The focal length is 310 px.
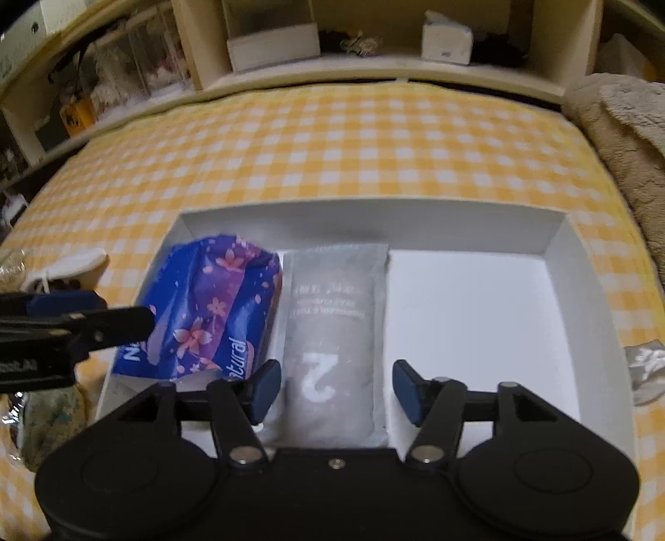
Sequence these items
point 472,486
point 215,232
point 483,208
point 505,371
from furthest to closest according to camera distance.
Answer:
point 215,232 > point 483,208 > point 505,371 > point 472,486

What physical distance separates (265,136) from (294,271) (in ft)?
0.764

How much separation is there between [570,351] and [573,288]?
4.6 centimetres

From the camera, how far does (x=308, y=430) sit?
0.514 feet

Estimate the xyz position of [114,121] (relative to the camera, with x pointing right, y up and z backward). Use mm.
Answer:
(-505, 372, -476)

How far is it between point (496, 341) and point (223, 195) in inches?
11.40

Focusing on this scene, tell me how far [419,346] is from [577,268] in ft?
0.438

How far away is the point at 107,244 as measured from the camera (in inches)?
11.27

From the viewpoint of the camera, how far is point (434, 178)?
0.934ft

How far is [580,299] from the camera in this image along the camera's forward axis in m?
0.172

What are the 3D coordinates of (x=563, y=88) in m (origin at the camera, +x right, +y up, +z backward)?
(0.432, 0.388, -0.383)

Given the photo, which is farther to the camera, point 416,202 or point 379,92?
point 379,92

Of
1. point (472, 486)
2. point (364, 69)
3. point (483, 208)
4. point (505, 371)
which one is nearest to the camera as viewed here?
point (472, 486)

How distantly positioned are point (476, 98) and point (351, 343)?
428mm

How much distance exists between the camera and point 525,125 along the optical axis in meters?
0.335

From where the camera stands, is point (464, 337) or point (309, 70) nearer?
point (464, 337)

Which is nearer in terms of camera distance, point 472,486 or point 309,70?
point 472,486

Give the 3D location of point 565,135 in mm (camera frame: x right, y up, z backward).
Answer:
(332, 227, -324)

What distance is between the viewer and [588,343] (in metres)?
0.158

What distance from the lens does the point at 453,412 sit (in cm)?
7.2

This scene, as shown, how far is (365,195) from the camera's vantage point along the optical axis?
0.921 ft

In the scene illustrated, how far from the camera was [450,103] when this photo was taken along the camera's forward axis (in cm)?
36.3

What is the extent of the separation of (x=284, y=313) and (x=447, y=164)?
22.8 centimetres
